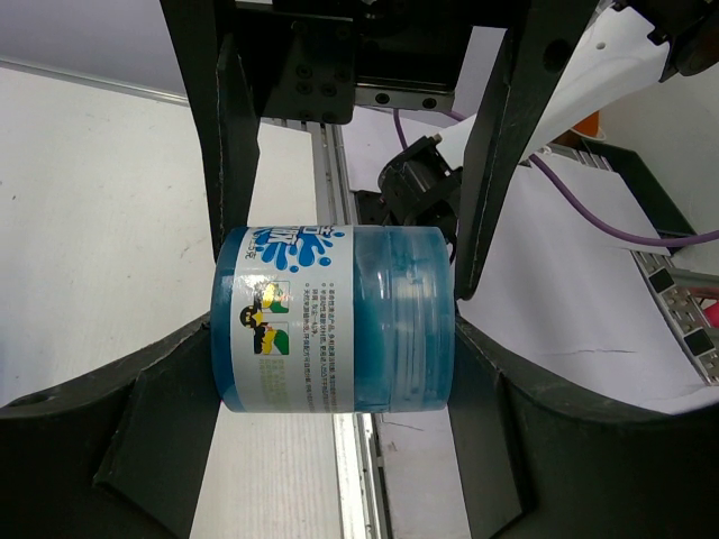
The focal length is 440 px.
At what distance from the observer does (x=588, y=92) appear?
36.4 cm

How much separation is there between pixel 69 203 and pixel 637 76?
524 mm

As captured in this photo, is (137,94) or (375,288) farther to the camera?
(137,94)

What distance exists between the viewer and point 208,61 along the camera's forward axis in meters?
0.13

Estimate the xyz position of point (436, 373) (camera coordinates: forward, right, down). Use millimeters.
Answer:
(128, 25, 29)

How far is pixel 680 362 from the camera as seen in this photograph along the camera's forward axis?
0.61 meters

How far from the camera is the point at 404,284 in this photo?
0.13 meters

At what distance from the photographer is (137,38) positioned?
0.55m

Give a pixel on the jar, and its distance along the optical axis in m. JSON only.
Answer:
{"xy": [338, 320], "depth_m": 0.124}

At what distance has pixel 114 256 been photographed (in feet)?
1.35

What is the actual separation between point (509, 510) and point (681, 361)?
2.259 feet

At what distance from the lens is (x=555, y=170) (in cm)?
79.9

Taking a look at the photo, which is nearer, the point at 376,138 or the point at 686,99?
the point at 376,138

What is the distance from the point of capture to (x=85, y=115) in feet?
1.64

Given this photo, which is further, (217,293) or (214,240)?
(214,240)

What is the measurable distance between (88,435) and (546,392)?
0.08 metres

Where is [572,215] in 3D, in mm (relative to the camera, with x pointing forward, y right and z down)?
(731, 369, -98)

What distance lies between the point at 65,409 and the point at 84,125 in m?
0.53
